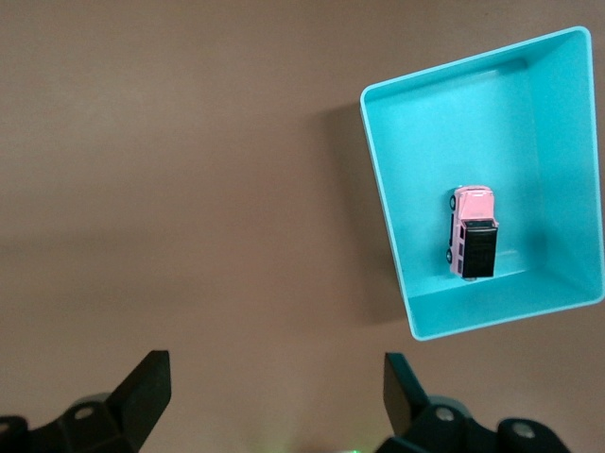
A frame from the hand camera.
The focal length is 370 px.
- the pink jeep overall length (m): 0.128
- the pink jeep grip opening (m): 0.061
- estimated 3D distance, the pink jeep near (474, 231) to the turquoise bin near (501, 118) (m): 0.159
